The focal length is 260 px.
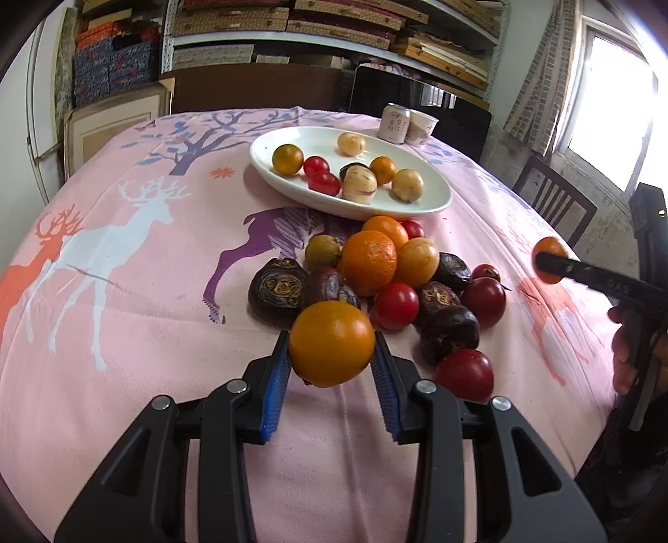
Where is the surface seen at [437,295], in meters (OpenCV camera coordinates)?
(0.077, 0.014, 0.173)

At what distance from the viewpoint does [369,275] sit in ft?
0.534

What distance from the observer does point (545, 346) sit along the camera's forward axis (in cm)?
16.9

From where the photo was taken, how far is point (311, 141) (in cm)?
36.1

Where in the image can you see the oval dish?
(434, 204)

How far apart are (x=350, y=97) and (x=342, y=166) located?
42.21 inches

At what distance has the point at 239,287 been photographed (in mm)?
171

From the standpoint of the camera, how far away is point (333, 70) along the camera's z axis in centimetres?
97.0

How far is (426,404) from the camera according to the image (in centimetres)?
6.7

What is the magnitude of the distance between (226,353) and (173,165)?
0.292 m

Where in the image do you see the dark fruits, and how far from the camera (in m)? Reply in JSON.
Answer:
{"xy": [449, 332], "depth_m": 0.135}

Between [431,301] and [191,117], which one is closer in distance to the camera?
[431,301]

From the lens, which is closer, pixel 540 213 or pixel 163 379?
pixel 163 379

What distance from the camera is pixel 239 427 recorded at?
60 millimetres

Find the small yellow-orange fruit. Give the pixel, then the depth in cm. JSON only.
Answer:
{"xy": [332, 349], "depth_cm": 9.6}

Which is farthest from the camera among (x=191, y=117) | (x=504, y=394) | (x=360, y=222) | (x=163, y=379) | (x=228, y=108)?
(x=228, y=108)

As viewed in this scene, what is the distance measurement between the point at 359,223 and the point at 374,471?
0.213 metres

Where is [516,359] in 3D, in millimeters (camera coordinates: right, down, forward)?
(149, 68, 158)

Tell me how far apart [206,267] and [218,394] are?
0.430ft

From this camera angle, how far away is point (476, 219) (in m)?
0.317
